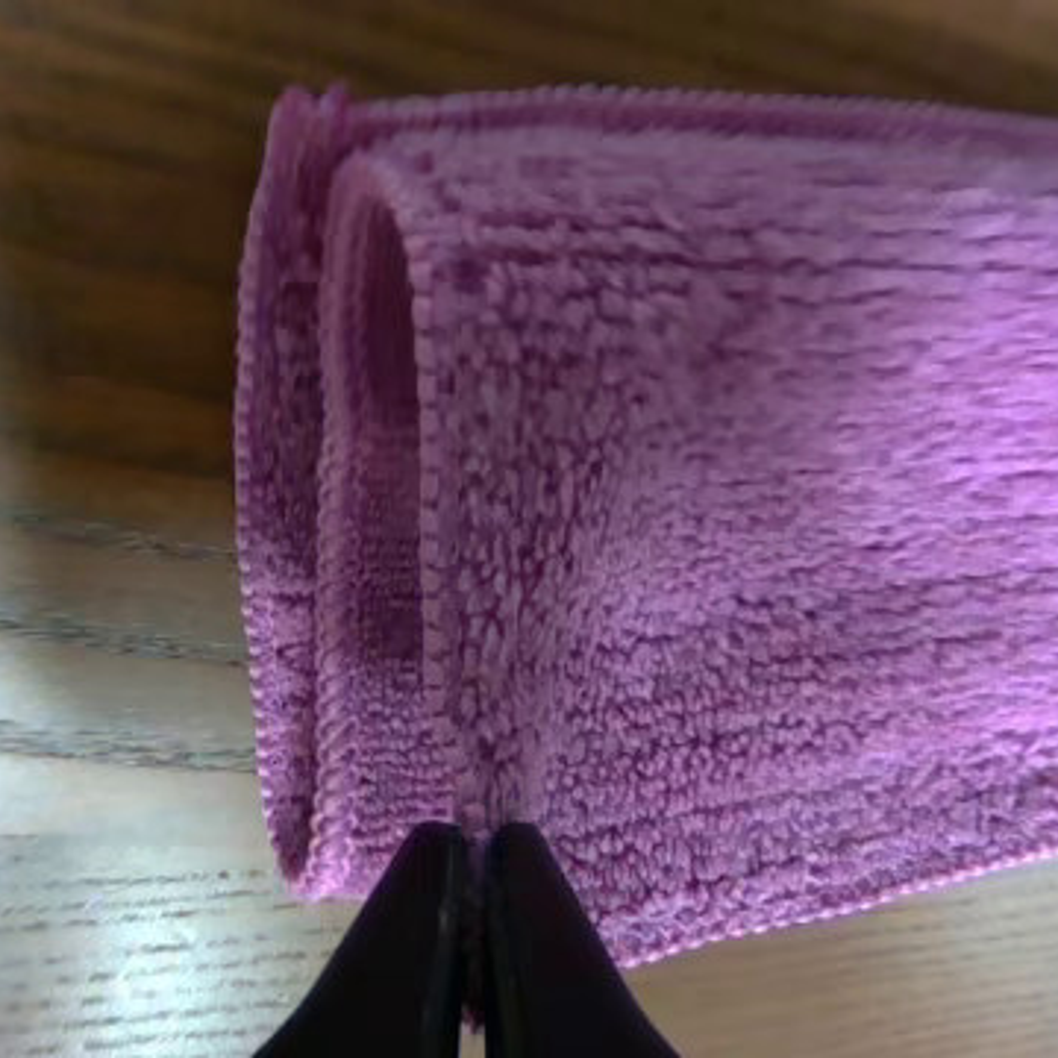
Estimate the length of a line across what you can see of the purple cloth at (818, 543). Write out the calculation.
True size ≈ 12.4 cm
Opposite edges: (818, 101), (818, 915)
Apparent size = 915 - 101 = 814 px
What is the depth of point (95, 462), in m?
0.111
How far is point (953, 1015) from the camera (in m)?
0.190
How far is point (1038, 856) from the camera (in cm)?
17.1
